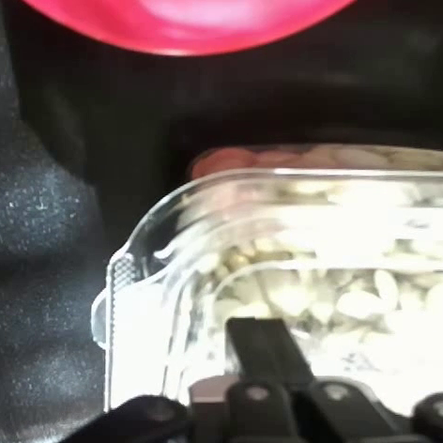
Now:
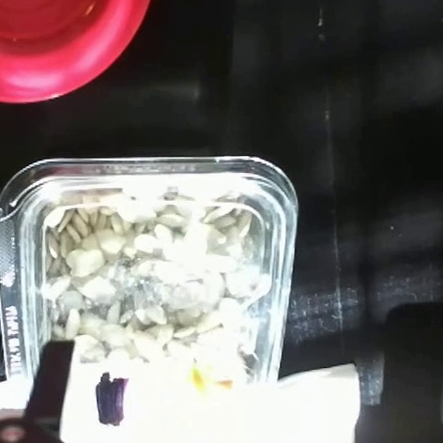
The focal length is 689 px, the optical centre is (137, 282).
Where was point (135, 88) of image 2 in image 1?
[349, 28]
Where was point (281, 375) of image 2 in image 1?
out of view
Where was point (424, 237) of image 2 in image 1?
out of view
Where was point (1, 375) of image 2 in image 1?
out of view
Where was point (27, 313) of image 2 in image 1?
hidden
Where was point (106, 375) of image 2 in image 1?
out of view
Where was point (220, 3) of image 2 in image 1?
out of view
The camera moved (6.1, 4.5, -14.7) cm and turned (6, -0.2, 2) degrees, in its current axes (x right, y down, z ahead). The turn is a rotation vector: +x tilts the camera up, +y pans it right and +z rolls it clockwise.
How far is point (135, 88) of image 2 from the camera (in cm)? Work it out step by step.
In image 1: (349, 28)
Lens distortion: small
With the camera's turn undone = (349, 28) rotated by (-6, 0.2, -2) degrees = (337, 100)
Disparity in x = 337 - 135 = 202 px
Pixels from centre = 337 - 137 = 200 px
Depth = (focal length * move right - pixels from centre * move ahead) / disparity = (689 * 6.1 - 200 * (-14.7)) / 202 = (4202.9 - (-2940)) / 202 = 7142.9 / 202 = 35.4 cm
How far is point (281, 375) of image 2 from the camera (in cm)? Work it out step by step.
In image 1: out of view, so can't triangulate
Depth by eye ≈ 45.7 cm
